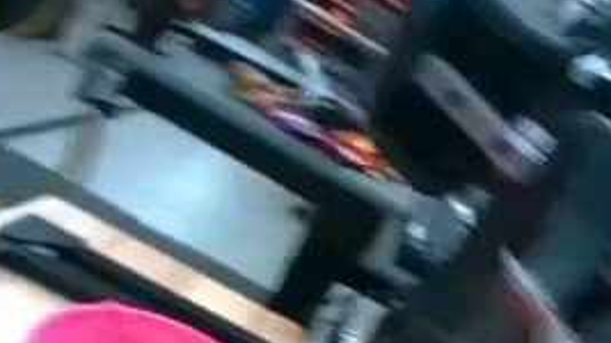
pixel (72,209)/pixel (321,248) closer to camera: pixel (72,209)
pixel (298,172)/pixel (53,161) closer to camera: pixel (298,172)
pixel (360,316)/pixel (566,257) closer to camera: pixel (566,257)
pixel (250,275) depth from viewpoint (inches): 119.4
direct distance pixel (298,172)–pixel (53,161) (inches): 94.7
